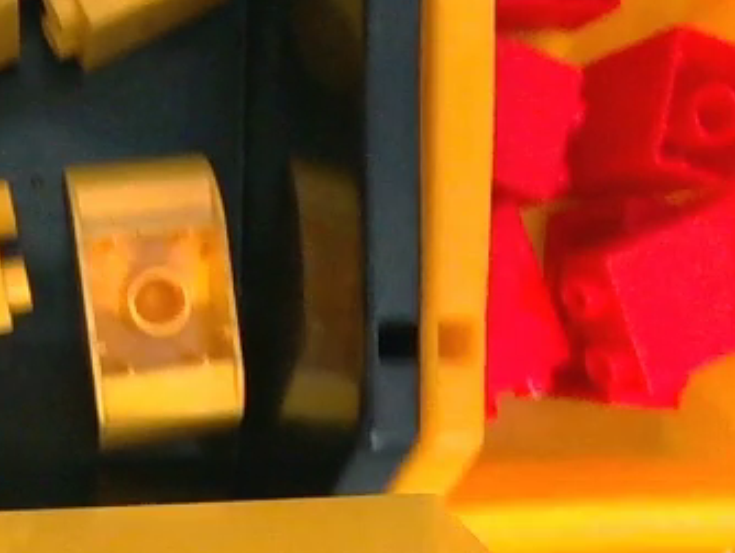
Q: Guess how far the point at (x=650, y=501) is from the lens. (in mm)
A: approx. 199 mm
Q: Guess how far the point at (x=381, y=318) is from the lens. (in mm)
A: approx. 139 mm
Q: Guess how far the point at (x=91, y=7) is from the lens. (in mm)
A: approx. 167 mm
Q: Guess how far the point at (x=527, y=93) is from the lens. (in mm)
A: approx. 200 mm
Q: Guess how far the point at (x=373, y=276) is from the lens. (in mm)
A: approx. 139 mm
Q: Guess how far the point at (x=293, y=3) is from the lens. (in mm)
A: approx. 177 mm
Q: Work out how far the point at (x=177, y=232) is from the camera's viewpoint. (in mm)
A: approx. 181 mm
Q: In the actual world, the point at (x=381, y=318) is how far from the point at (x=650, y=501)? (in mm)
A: approx. 95 mm
